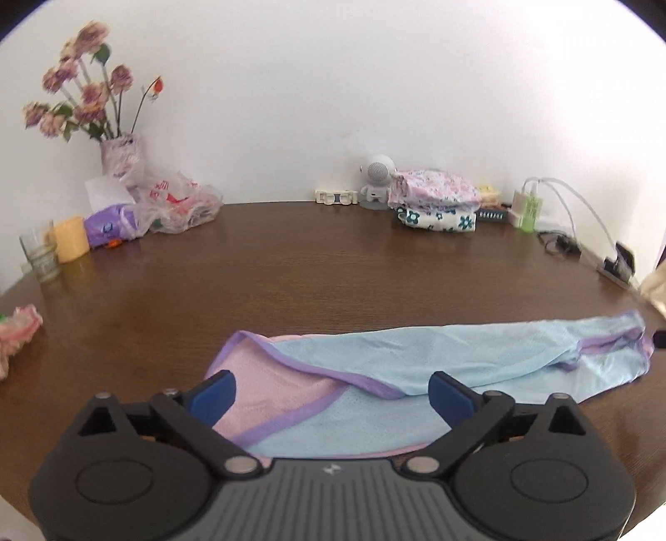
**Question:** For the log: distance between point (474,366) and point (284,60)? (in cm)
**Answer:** Close to 75.5cm.

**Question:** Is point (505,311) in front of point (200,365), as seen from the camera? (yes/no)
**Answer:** no

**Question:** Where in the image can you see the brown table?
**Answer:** (291,271)

